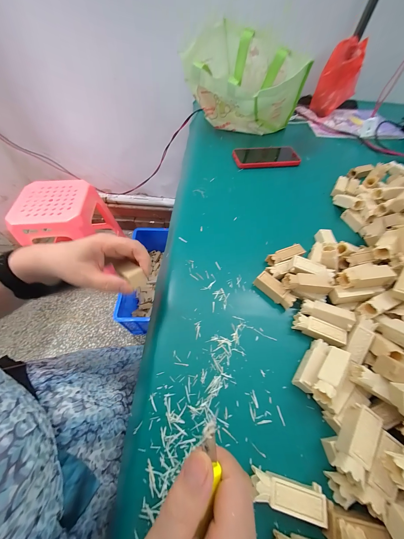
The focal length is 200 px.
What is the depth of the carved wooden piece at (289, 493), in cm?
17.7
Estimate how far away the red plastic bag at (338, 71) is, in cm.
64.6
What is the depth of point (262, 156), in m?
0.510
